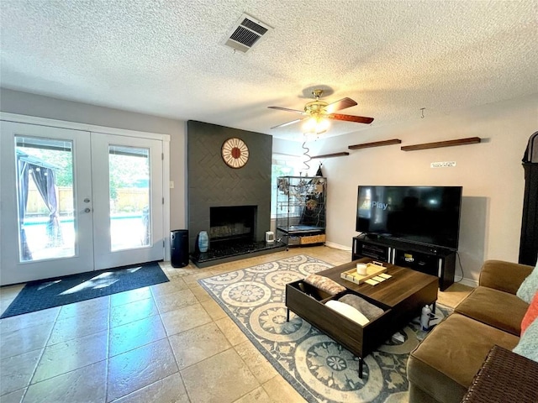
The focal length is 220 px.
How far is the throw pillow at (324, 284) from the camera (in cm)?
201.6
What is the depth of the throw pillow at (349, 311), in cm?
164.3
